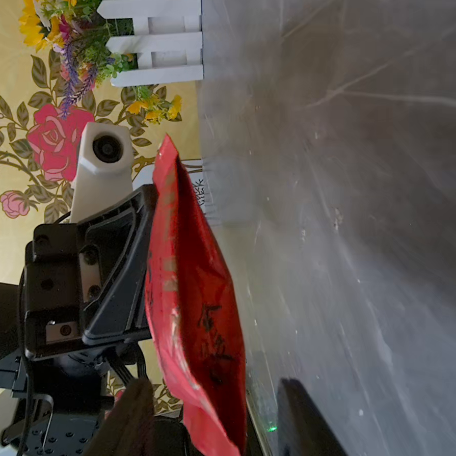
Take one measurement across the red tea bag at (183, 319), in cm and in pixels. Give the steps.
Actual span ≈ 2.9 cm
Edge pixels: (150, 326), (237, 310)
Apparent span = √((237 - 150)² + (326 - 310)²) = 88 px
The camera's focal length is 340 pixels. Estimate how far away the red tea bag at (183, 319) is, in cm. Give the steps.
Depth = focal length · actual span / apparent span = 340 · 2.9 / 88 = 11.2 cm
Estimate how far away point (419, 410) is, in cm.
12.1
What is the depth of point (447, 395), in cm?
10.8
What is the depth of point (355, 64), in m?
0.136
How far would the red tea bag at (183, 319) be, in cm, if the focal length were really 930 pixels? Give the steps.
Depth = focal length · actual span / apparent span = 930 · 2.9 / 88 = 30.6 cm
